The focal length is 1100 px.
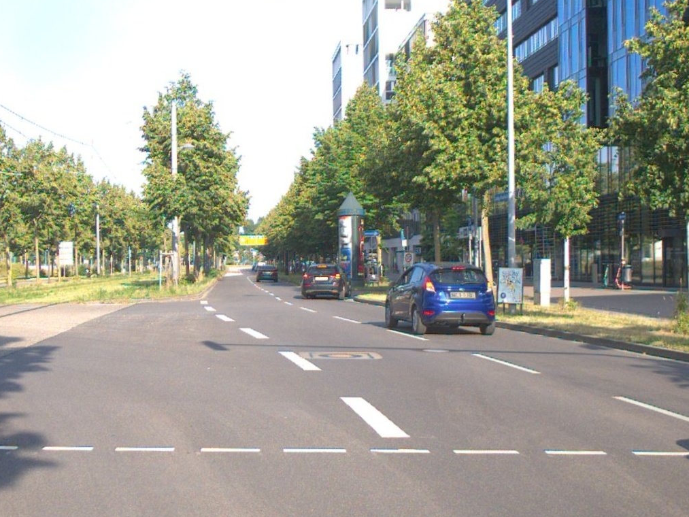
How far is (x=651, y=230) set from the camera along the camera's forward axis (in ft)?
197

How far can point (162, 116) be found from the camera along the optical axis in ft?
190

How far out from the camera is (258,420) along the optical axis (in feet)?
34.6

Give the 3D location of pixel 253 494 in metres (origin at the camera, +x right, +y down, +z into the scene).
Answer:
(-0.60, 1.49, 7.22)

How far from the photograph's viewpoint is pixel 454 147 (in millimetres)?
38234

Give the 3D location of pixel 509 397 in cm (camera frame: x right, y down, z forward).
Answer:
(183, 148, 1252)

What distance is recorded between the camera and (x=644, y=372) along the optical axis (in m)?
15.6

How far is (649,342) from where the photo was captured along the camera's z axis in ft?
62.8

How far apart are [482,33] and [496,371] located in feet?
84.5

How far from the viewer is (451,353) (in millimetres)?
18388

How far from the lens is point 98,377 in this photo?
45.5ft

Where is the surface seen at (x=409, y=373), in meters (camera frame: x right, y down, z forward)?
(0.87, 1.49, 15.06)

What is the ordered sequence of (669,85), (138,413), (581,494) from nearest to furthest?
(581,494) < (138,413) < (669,85)

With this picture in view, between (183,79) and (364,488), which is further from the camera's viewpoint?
(183,79)

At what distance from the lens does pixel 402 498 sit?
716 cm

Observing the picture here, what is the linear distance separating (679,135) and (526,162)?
976 centimetres

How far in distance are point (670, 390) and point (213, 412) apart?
5835 millimetres

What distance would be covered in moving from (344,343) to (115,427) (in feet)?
32.6

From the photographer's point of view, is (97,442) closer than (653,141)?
Yes

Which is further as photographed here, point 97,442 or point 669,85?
point 669,85

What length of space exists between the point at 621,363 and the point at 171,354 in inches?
271

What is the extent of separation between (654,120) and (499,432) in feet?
43.4

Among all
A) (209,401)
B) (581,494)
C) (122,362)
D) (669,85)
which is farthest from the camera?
(669,85)
